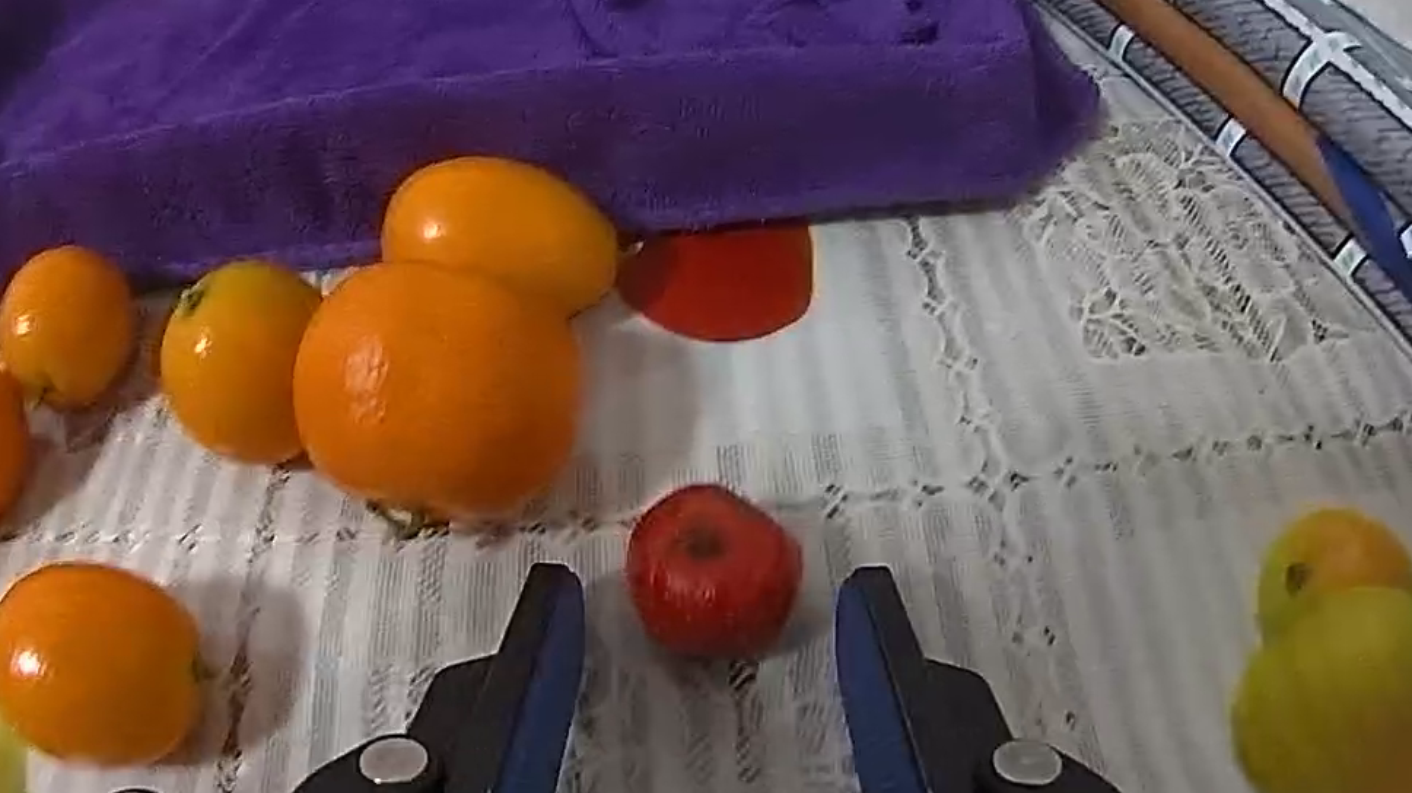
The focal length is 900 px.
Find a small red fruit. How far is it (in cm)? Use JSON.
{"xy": [711, 567], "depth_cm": 11.3}
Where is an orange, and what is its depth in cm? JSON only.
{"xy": [436, 382], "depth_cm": 11.5}
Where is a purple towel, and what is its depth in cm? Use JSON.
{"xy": [711, 8], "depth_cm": 22.1}
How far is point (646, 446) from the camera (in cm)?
14.7
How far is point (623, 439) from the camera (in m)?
0.15
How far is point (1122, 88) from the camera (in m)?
0.21
